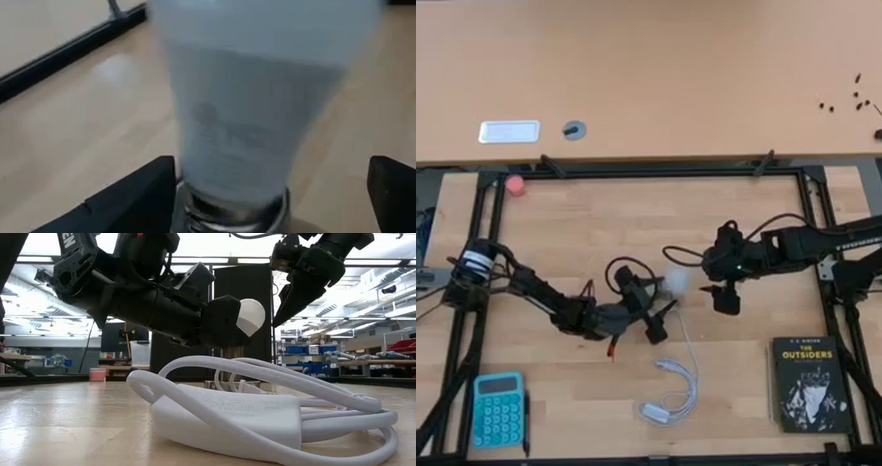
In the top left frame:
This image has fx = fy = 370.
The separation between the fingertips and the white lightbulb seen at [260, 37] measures 2 in.
